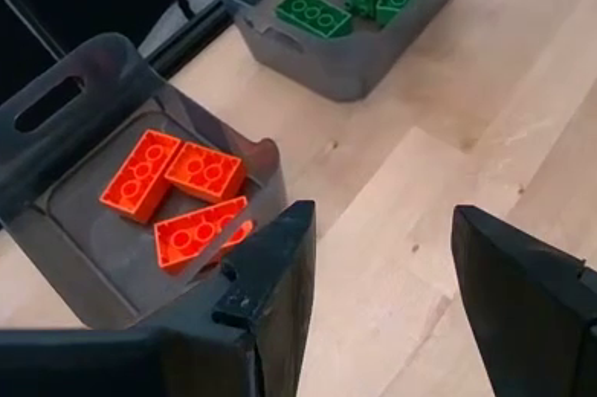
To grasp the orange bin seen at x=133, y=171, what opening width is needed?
Probably around 40 millimetres.
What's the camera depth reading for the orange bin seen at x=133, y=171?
Its depth is about 354 millimetres.
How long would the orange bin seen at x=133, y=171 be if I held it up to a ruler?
Somewhere around 66 millimetres.
